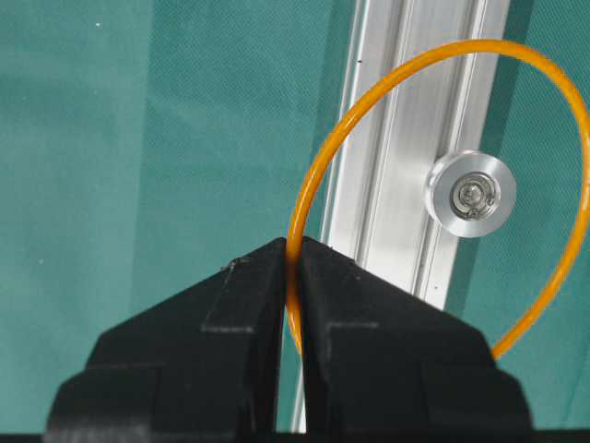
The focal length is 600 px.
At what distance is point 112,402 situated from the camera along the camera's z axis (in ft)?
0.222

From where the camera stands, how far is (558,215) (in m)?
0.298

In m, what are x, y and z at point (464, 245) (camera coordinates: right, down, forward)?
(0.087, 0.008, 0.299)

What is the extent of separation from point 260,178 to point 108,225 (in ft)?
0.246

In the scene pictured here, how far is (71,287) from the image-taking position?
291 mm

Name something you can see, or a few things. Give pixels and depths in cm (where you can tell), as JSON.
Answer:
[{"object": "aluminium rail", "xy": [396, 138], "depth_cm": 25.2}, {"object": "silver shaft", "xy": [470, 194], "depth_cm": 22.4}, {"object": "rubber", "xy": [318, 176]}]

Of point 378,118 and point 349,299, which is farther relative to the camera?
point 378,118

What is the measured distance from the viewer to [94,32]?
0.837ft

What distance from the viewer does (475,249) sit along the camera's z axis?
0.985 feet

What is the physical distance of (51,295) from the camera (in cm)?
29.1

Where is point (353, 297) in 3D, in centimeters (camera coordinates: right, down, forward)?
(1.0, 1.1, 10.0)

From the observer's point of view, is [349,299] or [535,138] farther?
[535,138]

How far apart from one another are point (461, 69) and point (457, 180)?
5.6 cm

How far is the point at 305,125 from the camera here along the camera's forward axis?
27.4 centimetres

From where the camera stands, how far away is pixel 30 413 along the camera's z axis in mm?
310

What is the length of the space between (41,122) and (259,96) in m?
0.097

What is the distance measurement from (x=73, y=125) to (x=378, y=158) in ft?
0.445

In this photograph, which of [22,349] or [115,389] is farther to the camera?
[22,349]
